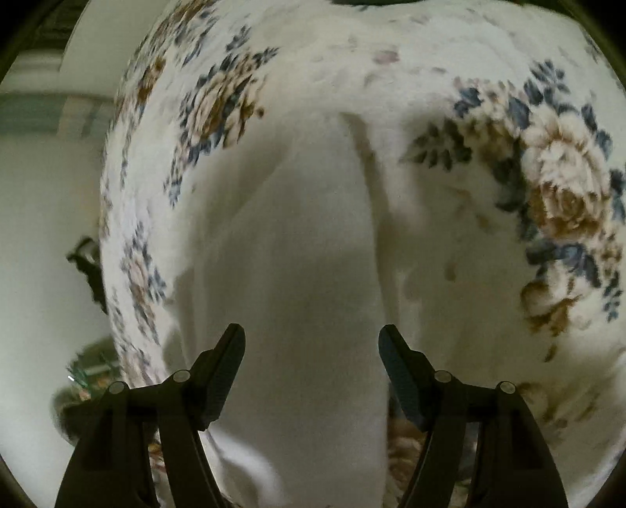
Q: What's the depth of the point at (x=369, y=303) in this frame, in cm?
A: Looks like 15.7 cm.
Q: The point at (x=414, y=70) — depth, in cm?
A: Around 12.5 cm.
Q: What's the distance to the point at (x=213, y=331) from the camera position, in cm?
A: Approximately 24.3 cm.
Q: Order the point at (x=428, y=103) and the point at (x=366, y=432) by distance to the camera: which is closest?
A: The point at (x=428, y=103) is the nearer one.
